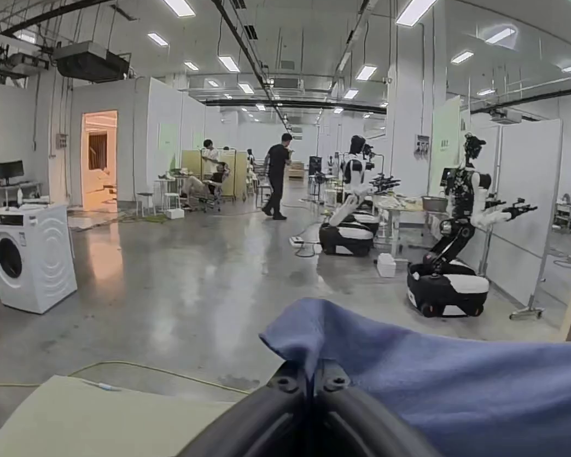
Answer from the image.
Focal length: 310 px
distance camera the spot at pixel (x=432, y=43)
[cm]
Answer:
Around 486 cm
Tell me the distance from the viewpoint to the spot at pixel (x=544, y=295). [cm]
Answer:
Around 260 cm
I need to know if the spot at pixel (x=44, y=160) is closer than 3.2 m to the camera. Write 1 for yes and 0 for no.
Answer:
0
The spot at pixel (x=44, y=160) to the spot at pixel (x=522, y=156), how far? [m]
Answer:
Around 8.22 m
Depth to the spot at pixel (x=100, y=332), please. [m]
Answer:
Around 2.02 m
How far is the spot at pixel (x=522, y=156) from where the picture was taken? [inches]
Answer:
Around 92 in
